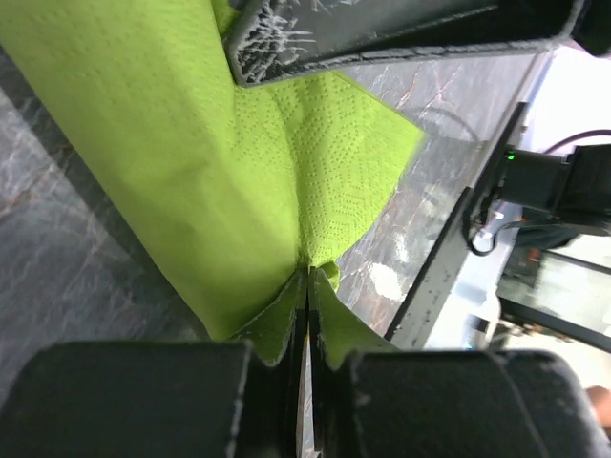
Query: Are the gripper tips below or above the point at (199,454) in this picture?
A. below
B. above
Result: B.
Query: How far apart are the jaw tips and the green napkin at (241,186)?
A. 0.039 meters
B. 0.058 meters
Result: B.
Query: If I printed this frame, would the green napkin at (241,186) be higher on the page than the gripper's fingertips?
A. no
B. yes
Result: B.
